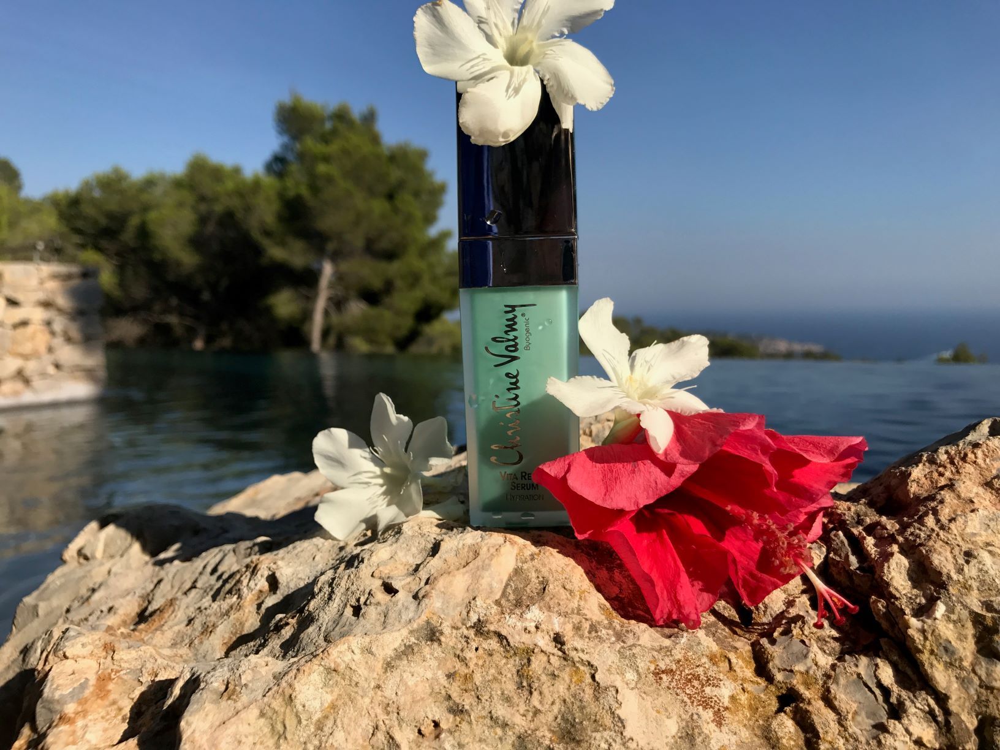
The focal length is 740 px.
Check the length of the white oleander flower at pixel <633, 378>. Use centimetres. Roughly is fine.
4 centimeters

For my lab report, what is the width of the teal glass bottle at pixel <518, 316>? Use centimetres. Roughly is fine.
3 centimeters

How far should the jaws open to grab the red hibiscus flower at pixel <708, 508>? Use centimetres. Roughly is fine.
7 centimeters

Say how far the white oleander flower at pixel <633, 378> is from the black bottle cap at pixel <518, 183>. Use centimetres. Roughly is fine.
6 centimeters

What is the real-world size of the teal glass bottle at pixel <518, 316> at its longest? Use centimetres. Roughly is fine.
12 centimeters

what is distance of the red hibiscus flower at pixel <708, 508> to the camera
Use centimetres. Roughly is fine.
19 centimeters

